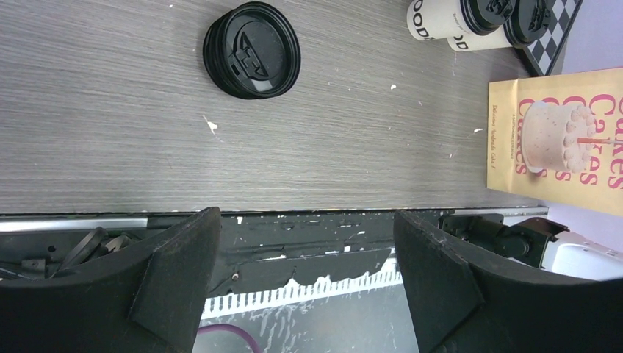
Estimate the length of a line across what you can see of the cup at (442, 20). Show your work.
Actual size ≈ 13.3 cm
Edge pixels: (407, 20), (506, 20)
Size in pixels = 506 − 407 = 99 px
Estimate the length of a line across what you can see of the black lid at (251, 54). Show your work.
Actual size ≈ 10.2 cm
Edge pixels: (211, 77), (294, 31)
Size in pixels = √((294 − 211)² + (77 − 31)²) = 95 px
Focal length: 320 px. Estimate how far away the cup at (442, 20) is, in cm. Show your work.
Depth = focal length × actual size / size in pixels = 320 × 13.3 / 99 = 43.0 cm
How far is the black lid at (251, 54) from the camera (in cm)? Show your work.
Depth = focal length × actual size / size in pixels = 320 × 10.2 / 95 = 34.4 cm
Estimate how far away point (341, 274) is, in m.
0.485
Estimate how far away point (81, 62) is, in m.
0.296
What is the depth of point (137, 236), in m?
0.330
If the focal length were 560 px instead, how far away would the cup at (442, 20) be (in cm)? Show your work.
Depth = focal length × actual size / size in pixels = 560 × 13.3 / 99 = 75.2 cm
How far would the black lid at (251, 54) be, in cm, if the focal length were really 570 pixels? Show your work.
Depth = focal length × actual size / size in pixels = 570 × 10.2 / 95 = 61.2 cm
